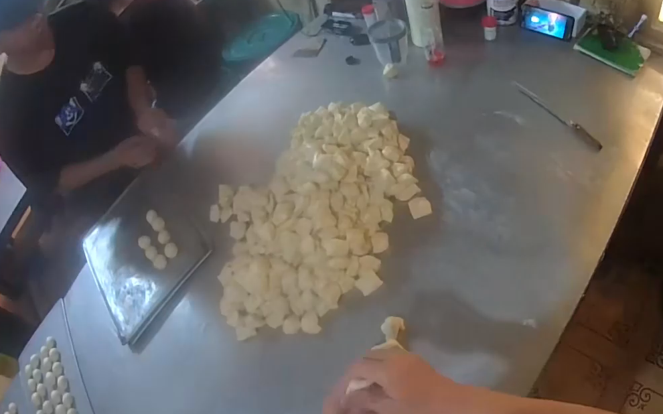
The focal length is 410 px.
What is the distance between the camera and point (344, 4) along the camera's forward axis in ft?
4.57

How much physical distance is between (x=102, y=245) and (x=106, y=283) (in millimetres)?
134

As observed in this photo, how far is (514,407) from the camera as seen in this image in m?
0.38

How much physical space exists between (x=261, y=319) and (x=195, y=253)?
0.25 meters

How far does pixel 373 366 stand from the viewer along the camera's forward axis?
1.586 feet

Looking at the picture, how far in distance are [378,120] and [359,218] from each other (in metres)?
0.24

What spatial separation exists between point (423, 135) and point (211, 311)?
2.077 feet

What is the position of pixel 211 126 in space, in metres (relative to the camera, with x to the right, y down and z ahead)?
(-0.374, -0.244, 1.208)

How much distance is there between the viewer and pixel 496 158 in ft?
2.76

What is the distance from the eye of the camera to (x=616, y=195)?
709 mm

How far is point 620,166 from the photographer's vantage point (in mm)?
735

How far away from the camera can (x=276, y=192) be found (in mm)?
858

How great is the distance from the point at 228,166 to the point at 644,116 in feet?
3.55

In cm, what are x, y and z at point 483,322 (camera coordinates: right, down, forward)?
(26.8, 20.8, 68.0)

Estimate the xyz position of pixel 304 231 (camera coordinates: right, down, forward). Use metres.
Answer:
(-0.052, 0.046, 0.800)

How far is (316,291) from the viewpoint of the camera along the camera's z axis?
774mm

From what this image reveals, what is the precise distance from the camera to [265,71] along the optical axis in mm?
1292
